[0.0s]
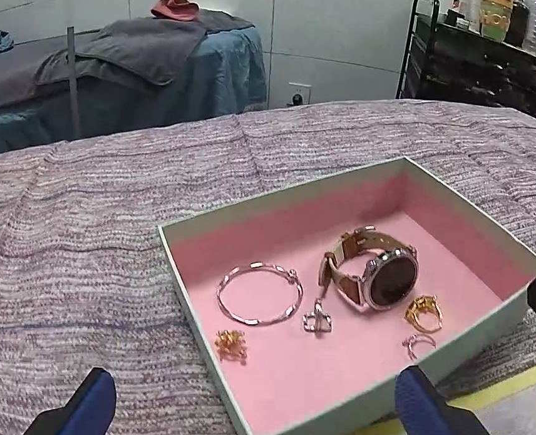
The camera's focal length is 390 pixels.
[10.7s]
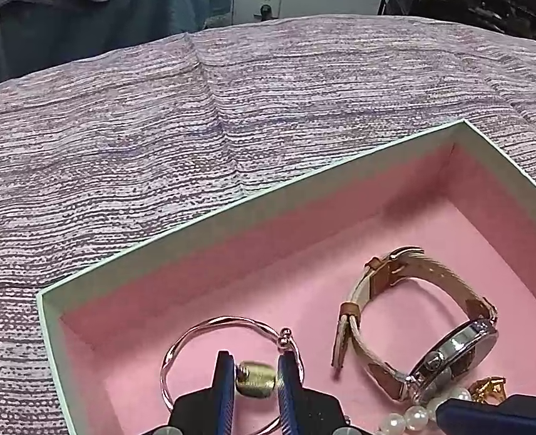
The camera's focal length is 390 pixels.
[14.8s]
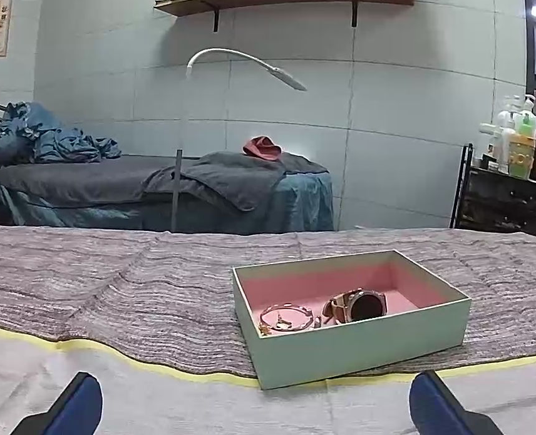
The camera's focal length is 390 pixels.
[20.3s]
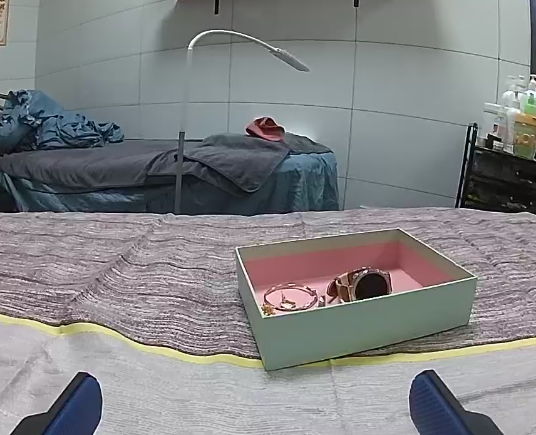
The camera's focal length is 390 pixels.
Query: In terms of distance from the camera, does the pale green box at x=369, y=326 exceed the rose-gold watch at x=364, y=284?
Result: No
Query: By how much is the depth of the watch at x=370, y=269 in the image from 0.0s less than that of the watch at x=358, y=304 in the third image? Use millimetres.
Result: 143 millimeters
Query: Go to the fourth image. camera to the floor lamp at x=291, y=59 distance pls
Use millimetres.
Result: Approx. 1233 millimeters
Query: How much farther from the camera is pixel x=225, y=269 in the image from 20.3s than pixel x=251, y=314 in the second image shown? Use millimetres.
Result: 303 millimeters
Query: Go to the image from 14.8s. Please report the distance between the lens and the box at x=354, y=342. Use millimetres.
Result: Approx. 284 millimeters
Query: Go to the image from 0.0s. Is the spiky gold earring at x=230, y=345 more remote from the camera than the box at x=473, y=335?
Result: Yes
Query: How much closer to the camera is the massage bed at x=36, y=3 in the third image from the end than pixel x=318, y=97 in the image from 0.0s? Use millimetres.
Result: 905 millimeters
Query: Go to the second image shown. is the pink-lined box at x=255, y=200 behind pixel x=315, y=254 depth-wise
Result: No
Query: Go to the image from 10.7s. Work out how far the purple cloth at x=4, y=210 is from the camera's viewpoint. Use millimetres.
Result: Approx. 180 millimeters
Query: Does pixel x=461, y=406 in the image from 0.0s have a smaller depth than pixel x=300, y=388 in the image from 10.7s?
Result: No
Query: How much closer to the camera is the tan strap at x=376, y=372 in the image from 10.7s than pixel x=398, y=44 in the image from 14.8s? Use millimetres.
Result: 1289 millimeters
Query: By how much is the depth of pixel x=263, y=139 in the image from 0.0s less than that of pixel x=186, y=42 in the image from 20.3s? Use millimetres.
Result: 1388 millimeters
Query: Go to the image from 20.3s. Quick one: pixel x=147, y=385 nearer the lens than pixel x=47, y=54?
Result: Yes
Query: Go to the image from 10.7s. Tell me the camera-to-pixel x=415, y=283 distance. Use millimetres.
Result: Approx. 165 millimeters
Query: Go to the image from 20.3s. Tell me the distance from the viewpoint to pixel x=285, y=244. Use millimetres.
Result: Approx. 413 millimeters
